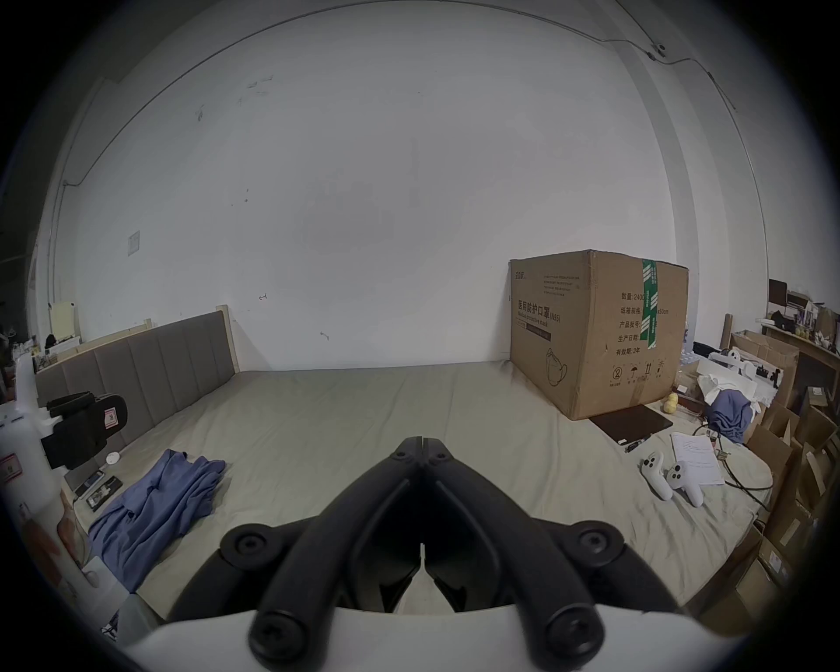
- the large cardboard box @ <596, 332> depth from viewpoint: 57.1 cm
